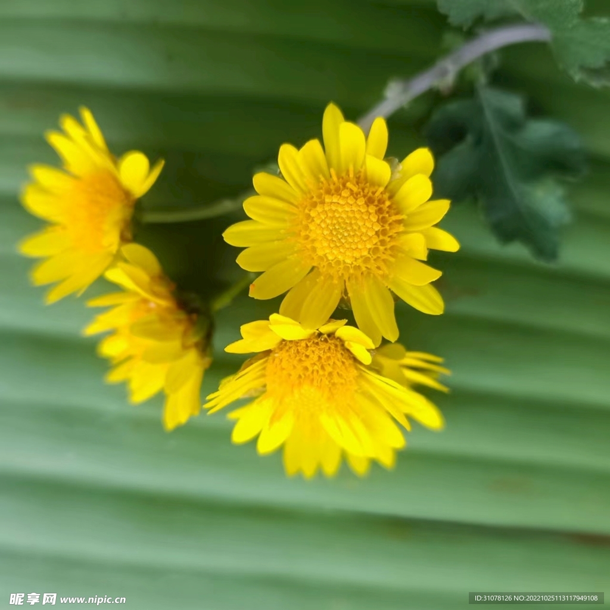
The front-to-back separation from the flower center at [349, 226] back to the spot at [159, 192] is 2 cm.
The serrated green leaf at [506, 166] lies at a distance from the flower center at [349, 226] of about 3 cm.
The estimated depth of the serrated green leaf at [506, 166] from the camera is 11 cm.
